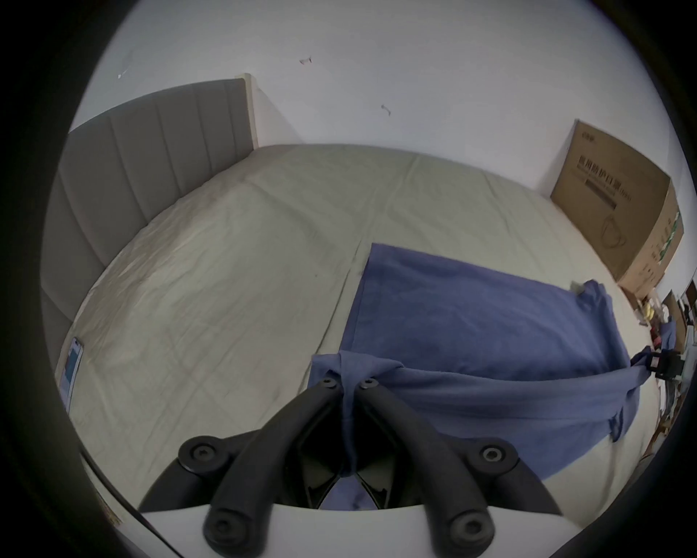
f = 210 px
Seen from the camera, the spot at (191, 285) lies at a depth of twenty-three centimetres.
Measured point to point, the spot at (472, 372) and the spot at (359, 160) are sixty-two centimetres apart.
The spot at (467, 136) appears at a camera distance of sixty-three centimetres.
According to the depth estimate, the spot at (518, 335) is nineteen centimetres from the camera.
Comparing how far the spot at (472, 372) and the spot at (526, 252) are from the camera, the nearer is the spot at (472, 372).
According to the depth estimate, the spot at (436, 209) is thirty-seven centimetres from the camera.
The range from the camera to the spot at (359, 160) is fifty-seven centimetres.
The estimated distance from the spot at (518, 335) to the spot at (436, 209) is twenty-eight centimetres.
